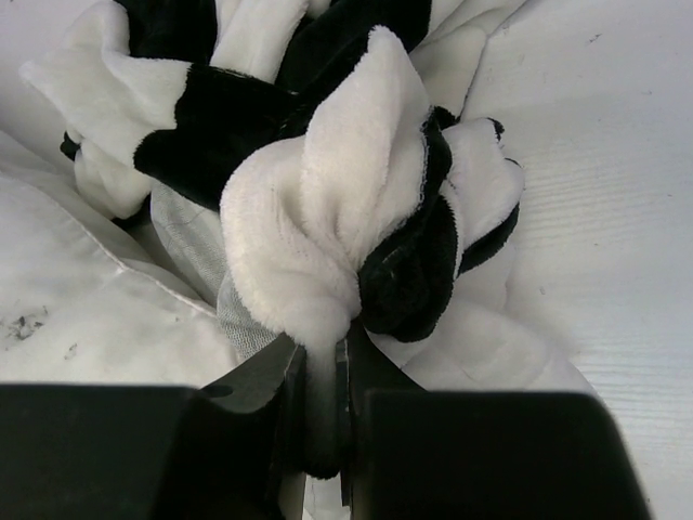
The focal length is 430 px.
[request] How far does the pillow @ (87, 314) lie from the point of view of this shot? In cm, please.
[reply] approximately 21.8 centimeters
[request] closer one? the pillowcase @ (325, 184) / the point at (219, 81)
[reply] the pillowcase @ (325, 184)
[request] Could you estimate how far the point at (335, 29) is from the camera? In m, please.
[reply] approximately 0.200 meters
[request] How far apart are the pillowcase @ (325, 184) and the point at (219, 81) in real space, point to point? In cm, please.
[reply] approximately 10.3 centimeters
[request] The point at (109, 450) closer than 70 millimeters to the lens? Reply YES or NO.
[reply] YES
